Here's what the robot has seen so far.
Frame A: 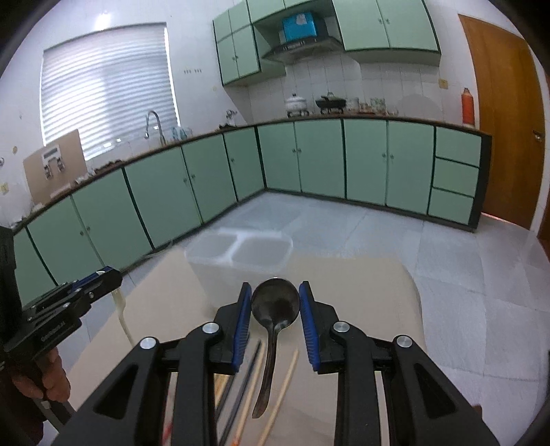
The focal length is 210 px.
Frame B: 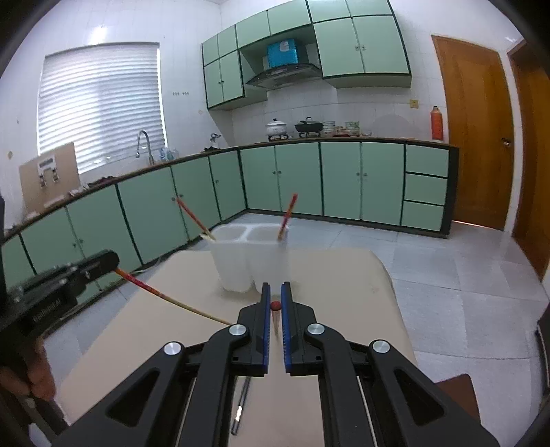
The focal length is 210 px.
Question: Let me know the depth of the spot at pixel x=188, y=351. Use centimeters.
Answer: 7 cm

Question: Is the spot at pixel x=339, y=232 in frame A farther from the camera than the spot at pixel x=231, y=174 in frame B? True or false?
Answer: false

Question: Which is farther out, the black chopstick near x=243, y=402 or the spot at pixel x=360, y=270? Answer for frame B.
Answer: the spot at pixel x=360, y=270

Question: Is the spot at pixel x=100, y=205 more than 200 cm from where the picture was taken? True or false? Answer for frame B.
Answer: false

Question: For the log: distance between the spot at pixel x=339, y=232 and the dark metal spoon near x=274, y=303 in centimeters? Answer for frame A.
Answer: 140 cm

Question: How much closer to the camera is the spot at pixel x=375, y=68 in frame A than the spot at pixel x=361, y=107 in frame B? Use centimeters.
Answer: 40 cm

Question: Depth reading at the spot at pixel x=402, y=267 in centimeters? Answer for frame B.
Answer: 119 cm

